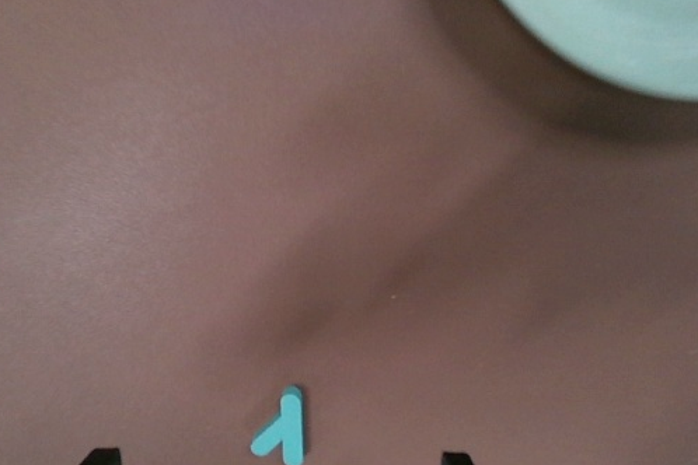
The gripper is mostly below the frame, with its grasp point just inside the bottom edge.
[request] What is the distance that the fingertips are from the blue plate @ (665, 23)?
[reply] 20.2 cm
